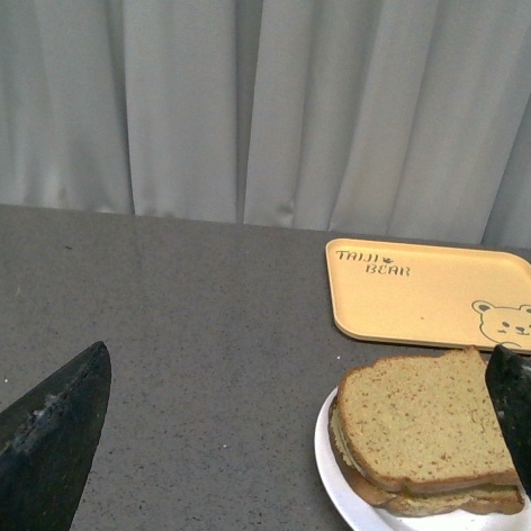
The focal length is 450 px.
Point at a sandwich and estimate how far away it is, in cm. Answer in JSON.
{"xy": [420, 449], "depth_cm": 32.6}
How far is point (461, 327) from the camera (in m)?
0.554
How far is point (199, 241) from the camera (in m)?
0.709
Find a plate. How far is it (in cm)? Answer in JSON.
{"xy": [370, 522], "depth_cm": 32.4}
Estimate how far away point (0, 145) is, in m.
0.736
